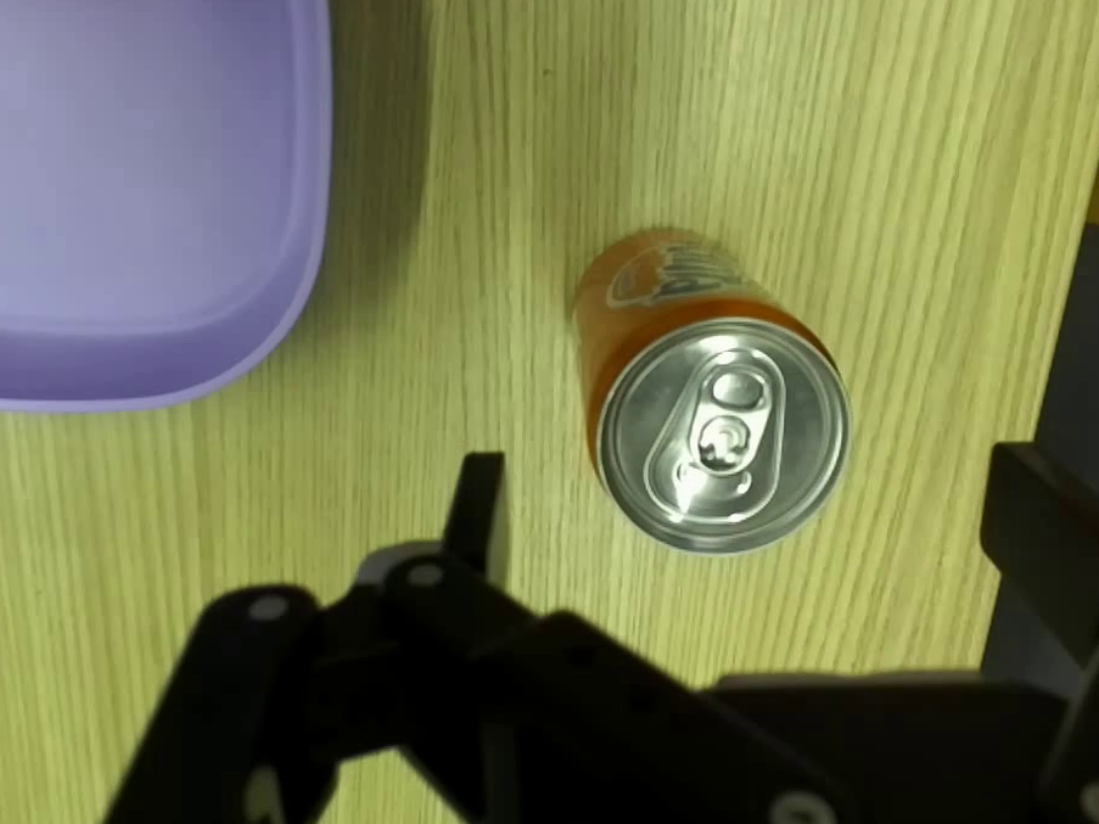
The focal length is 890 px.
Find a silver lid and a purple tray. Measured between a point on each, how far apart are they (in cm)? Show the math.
Silver lid: pixel (725, 408), depth ≈ 18.0 cm
Purple tray: pixel (61, 104), depth ≈ 25.3 cm
Offset across the image ≈ 19.5 cm
Depth offset = 25.3 - 18.0 = 7.3 cm
Straight-line distance = sqrt(offset across the image^2 + depth offset^2) = sqrt(19.5^2 + 7.3^2) = 20.8 cm
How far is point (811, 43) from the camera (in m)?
0.258
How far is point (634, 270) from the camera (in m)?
0.226
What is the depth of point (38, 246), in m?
0.265
